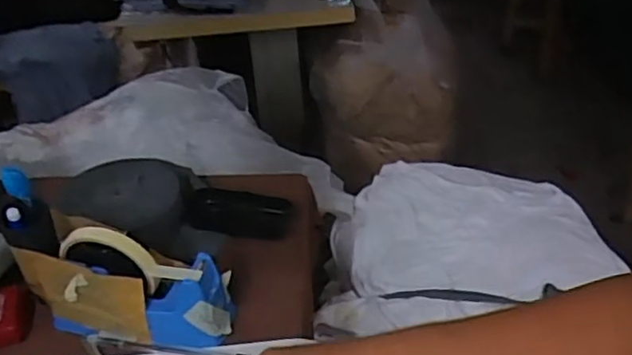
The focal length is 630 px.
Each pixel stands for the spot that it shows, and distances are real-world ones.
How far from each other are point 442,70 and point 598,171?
1.006 metres

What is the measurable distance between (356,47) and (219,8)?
0.315 m

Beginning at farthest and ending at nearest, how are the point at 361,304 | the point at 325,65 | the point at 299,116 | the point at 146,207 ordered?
the point at 299,116, the point at 325,65, the point at 361,304, the point at 146,207

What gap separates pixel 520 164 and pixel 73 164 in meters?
1.673

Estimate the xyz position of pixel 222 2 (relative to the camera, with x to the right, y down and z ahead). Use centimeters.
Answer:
(-20.5, -38.5, 140.2)

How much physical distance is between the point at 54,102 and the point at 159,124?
1.109 m

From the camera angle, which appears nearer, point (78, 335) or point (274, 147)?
point (78, 335)

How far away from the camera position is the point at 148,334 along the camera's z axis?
1.847 feet

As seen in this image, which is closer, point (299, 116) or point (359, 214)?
point (359, 214)

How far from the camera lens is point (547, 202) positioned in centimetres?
91.4

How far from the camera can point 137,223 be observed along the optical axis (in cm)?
63.9

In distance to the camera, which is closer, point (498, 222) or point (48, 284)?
point (48, 284)

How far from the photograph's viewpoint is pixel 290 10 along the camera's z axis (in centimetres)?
140.3

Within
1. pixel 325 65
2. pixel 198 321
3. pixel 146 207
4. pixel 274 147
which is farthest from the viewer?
pixel 325 65

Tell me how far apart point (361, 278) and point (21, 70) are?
1.363m

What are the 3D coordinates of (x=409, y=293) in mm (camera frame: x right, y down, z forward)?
(115, 143, 773)

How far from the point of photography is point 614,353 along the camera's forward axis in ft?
1.256

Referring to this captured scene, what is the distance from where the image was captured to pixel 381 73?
1.345 meters

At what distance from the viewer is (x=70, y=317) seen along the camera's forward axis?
1.904 ft

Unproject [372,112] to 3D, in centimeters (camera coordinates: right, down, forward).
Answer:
(12.5, -14.3, 139.3)

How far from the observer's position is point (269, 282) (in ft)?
2.064

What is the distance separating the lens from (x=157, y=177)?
691 mm

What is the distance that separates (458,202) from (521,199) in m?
0.102
